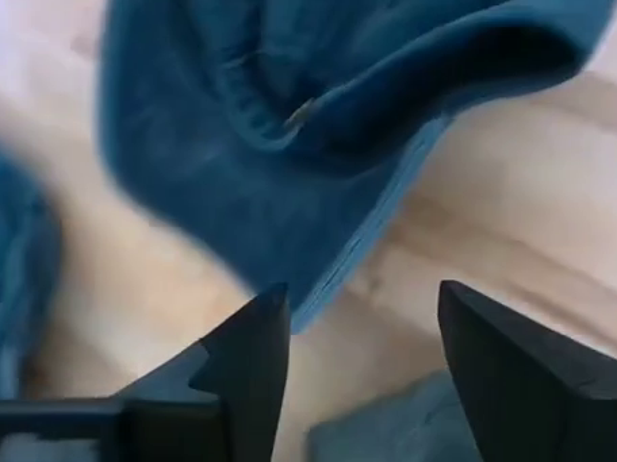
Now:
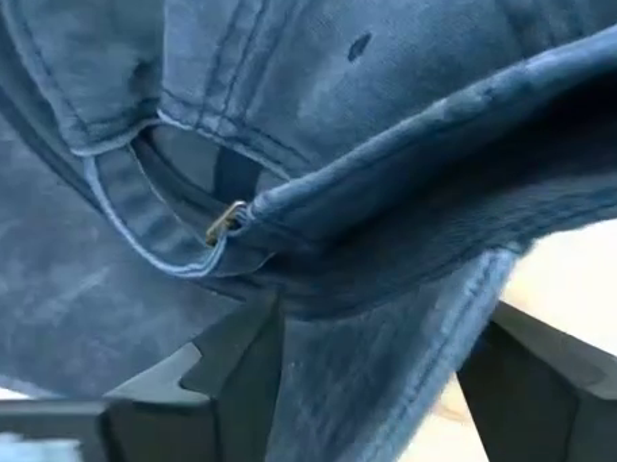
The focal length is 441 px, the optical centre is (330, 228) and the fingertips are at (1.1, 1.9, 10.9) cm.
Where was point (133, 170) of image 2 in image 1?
[244, 81]
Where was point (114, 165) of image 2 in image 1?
[234, 76]
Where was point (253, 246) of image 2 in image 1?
[314, 130]
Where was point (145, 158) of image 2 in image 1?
[247, 76]
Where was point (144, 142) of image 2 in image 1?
[247, 65]
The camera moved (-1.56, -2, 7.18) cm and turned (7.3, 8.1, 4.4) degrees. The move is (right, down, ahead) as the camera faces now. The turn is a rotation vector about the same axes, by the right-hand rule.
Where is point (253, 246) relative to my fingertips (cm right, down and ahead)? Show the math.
In image 1: (314, 130)
Lens distortion: small
Corrected for the turn = (314, 130) rotated by (-7.3, -8.1, -4.4) degrees = (246, 190)
Shift in y = 190 - 246 = -56 px
Pixels from centre = 190 - 228 = -38 px
Depth = (focal length * move down - pixels from centre * move ahead) / shift = (441 * (-2) - (-38) * 7.18) / (-56) = (-882 - (-272.84)) / (-56) = -609.16 / (-56) = 10.9 cm
Right of the camera = (x - centre x) * depth / focal length = (253 - 330) * 10.9 / 441 = -1.9 cm
Down from the camera = (y - centre y) * depth / focal length = (246 - 228) * 10.9 / 441 = 0.4 cm
From the fingertips = (right, down, depth) - fingertips = (-1.9, 0.4, 10.9) - (1.1, 1.9, 10.9) = (-3.0, -1.5, 0.0) cm
Is that point where the fingertips would close? maybe
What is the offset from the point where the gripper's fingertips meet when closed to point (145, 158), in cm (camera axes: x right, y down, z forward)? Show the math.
In image 1: (247, 76)
Lens distortion: small
Corrected for the turn = (247, 76) rotated by (-7.3, -8.1, -4.4) degrees = (175, 141)
Shift in x = 175 - 145 = 30 px
Pixels from centre = 175 - 330 = -155 px
Depth = (focal length * move right - pixels from centre * move ahead) / shift = (441 * (-1.56) - (-155) * 7.18) / 30 = (-687.96 - (-1112.9)) / 30 = 424.94 / 30 = 14.2 cm
Right of the camera = (x - centre x) * depth / focal length = (145 - 330) * 14.2 / 441 = -6.0 cm
Down from the camera = (y - centre y) * depth / focal length = (158 - 228) * 14.2 / 441 = -2.3 cm
From the fingertips = (right, down, depth) - fingertips = (-6.0, -2.3, 14.2) - (1.1, 1.9, 10.9) = (-7.1, -4.2, 3.3) cm
Is that point where the fingertips would close? no
